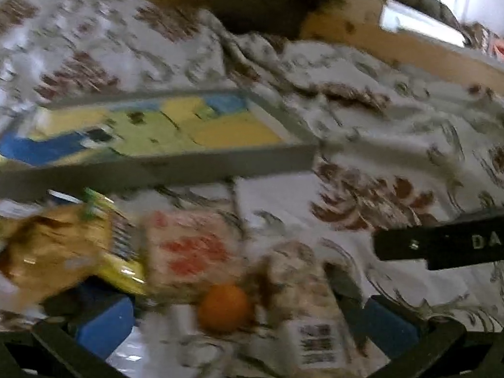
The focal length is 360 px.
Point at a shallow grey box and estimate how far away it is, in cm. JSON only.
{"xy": [157, 135], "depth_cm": 46.8}
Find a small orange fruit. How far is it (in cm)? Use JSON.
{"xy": [225, 306], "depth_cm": 23.4}
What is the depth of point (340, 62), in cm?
64.0
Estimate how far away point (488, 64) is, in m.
0.454
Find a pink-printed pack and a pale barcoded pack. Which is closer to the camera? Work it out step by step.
Pink-printed pack: pixel (190, 252), depth ≈ 27.4 cm
Pale barcoded pack: pixel (312, 311), depth ≈ 21.3 cm
Compare the depths: 21.3 < 27.4
Closer to the camera: pale barcoded pack
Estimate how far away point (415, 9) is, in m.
0.788
